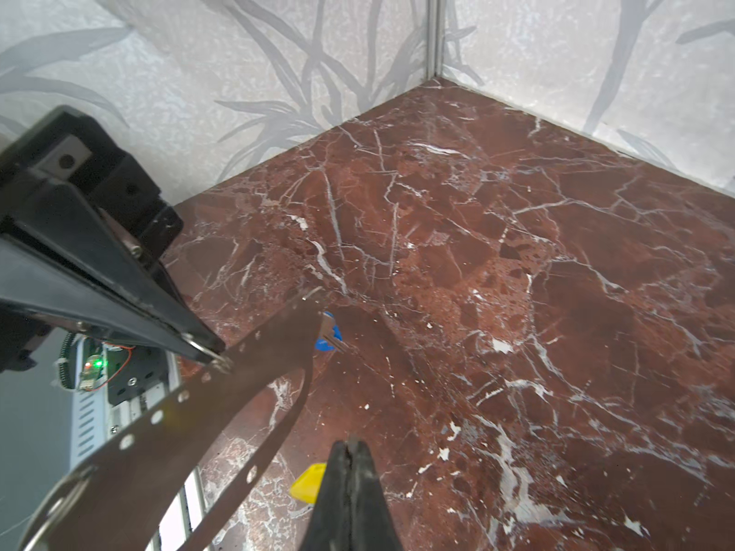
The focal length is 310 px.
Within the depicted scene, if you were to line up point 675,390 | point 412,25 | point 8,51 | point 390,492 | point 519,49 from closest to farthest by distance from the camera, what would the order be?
point 390,492
point 675,390
point 8,51
point 519,49
point 412,25

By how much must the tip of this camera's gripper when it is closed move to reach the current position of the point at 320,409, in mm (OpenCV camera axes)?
(-44, 83, 236)

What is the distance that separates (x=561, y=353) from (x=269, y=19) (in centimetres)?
67.9

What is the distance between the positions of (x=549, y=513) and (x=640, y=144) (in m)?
0.533

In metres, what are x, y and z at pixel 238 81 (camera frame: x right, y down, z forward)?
(-0.253, -0.353, 0.589)

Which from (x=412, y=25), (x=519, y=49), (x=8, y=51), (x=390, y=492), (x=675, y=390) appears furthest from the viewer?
(x=412, y=25)

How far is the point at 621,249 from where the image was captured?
1.332ft

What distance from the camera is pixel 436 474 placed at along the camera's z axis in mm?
286

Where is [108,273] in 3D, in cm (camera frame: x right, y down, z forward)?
(-9.2, -0.1, 10.4)

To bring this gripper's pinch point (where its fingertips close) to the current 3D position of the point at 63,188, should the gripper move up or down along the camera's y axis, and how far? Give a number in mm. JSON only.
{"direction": "up", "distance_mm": 81}

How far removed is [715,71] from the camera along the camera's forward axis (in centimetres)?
42.7

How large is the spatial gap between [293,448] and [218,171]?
0.577 m

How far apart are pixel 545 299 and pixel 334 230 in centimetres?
29.8

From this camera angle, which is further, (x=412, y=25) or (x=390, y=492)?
(x=412, y=25)

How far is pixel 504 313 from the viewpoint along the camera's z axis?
0.372m

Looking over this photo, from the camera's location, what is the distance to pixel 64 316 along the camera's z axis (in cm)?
10.0

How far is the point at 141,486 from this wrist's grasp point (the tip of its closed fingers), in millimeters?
70

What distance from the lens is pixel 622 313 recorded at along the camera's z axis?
1.170 feet

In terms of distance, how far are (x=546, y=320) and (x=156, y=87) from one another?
69.5 cm

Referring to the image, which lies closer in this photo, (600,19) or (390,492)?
(390,492)

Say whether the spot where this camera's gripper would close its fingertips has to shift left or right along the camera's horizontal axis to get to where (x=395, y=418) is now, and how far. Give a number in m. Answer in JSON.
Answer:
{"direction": "right", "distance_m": 0.035}

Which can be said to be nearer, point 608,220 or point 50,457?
point 50,457

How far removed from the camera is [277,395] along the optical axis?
1.127ft

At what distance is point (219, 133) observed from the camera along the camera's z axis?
621 mm

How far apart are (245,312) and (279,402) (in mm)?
136

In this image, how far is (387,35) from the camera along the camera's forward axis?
695 millimetres

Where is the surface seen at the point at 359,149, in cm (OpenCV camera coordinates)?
(-1.9, -23.2, 61.5)
